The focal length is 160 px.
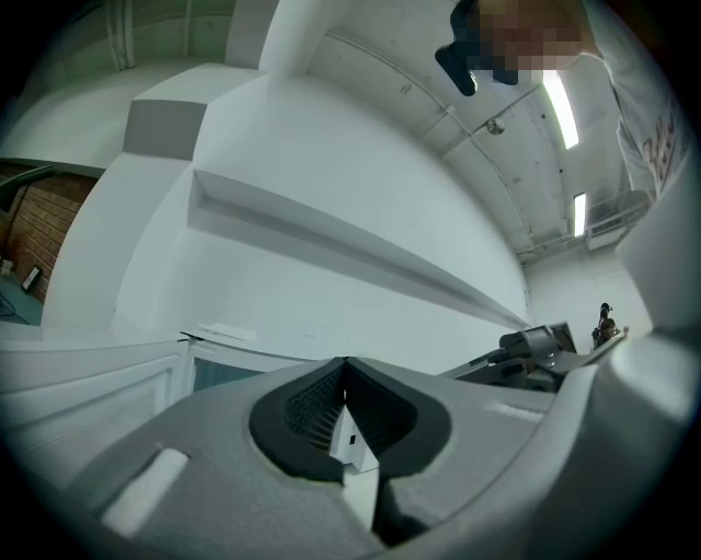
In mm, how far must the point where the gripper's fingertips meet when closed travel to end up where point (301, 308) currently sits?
551

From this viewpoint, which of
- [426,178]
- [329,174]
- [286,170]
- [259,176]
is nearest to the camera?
[259,176]

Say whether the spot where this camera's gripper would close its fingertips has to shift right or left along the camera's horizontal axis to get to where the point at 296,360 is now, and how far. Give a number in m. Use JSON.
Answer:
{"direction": "left", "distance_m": 0.099}

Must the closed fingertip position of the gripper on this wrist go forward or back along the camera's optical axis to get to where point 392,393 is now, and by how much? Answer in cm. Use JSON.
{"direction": "back", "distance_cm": 4.6}

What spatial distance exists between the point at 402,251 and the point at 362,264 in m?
0.21

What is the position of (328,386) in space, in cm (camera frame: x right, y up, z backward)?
(-1.2, -6.3, -8.5)

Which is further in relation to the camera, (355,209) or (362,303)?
(362,303)

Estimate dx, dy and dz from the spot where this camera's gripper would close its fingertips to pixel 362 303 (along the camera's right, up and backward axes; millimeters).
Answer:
(56, -69, -643)

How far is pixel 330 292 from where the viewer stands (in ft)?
2.28

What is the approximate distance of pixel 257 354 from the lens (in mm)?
236

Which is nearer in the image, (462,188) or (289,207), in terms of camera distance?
(289,207)

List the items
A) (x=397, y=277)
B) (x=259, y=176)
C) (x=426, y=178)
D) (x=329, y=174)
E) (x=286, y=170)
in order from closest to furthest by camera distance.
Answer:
(x=259, y=176) < (x=286, y=170) < (x=329, y=174) < (x=397, y=277) < (x=426, y=178)

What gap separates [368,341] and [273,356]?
0.55 m

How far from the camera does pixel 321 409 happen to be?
7.8cm

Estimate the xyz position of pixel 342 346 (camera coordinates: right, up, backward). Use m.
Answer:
(-0.025, -0.290, -0.660)

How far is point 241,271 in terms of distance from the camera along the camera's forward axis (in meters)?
0.55

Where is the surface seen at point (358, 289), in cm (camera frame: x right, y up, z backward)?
(4.9, -5.7, -76.5)

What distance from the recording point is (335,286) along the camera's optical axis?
0.71 metres

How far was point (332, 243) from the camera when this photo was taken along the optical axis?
760mm

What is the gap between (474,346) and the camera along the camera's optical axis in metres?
1.17

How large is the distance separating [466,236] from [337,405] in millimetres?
1547

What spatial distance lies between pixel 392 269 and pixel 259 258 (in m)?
0.67

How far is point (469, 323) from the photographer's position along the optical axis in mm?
1190

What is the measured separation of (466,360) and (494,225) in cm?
223.0

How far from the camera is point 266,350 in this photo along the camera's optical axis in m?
0.25

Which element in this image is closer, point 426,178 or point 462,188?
point 426,178

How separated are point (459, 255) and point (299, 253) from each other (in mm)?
1055
